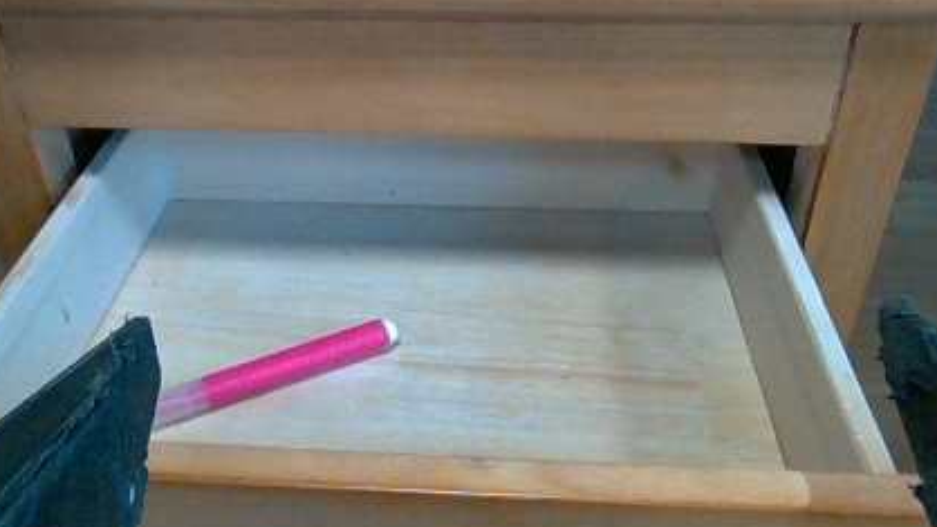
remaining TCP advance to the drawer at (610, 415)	214 millimeters
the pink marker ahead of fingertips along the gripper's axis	224 millimeters
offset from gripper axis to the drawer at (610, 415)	right 71 millimeters and down 243 millimeters
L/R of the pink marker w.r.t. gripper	left
